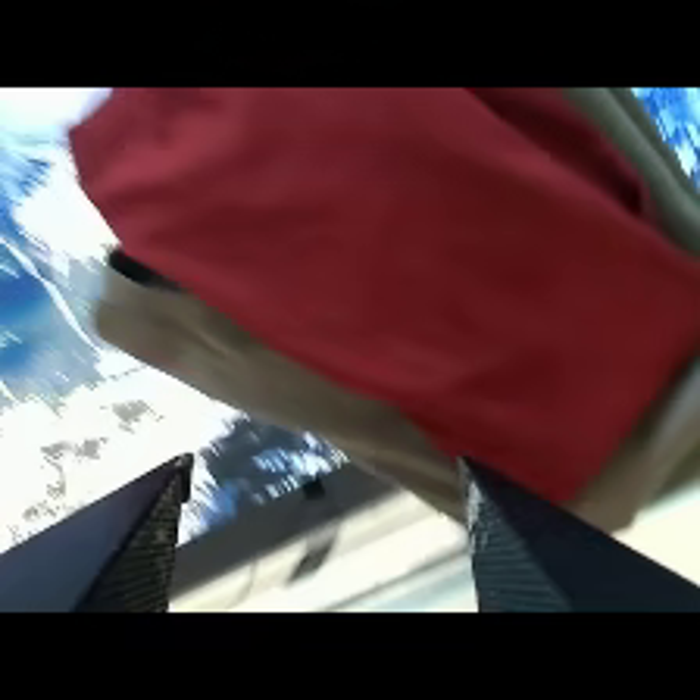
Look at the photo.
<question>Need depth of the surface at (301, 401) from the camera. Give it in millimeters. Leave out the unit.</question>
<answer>455</answer>
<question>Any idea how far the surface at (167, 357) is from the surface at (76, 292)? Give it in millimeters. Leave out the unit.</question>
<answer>92</answer>
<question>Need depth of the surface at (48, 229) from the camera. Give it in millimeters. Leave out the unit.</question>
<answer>520</answer>
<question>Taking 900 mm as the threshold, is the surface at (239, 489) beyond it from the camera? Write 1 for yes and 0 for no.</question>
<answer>0</answer>
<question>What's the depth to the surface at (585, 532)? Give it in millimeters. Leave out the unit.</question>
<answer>124</answer>
